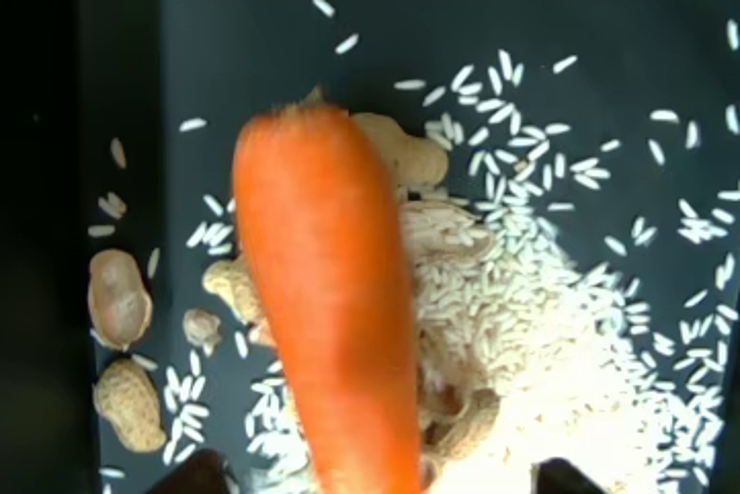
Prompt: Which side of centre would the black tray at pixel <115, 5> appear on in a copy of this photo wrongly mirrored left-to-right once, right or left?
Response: right

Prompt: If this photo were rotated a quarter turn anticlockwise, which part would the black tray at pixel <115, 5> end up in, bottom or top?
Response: bottom

